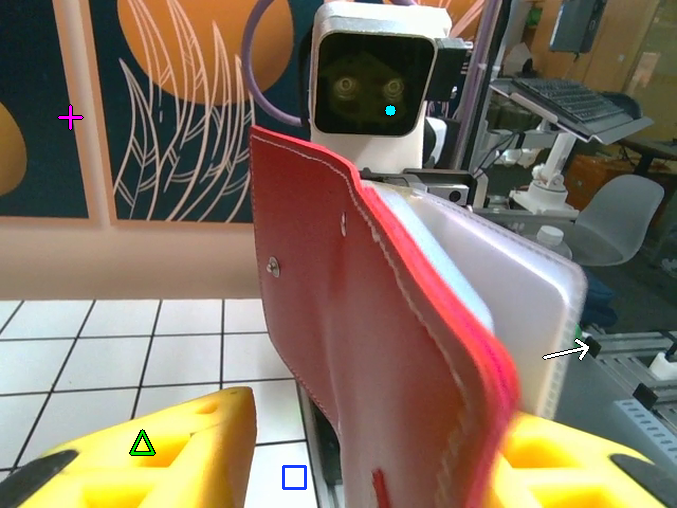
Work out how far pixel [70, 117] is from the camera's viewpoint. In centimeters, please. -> 59.7 cm
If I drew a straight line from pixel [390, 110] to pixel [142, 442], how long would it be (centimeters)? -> 14.2 cm
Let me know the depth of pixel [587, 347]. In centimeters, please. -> 71.6 cm
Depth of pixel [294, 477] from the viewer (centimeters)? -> 45.0 cm
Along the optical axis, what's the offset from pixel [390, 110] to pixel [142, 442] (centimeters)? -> -9.6 cm
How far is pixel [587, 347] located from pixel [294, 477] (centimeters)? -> 55.4 cm
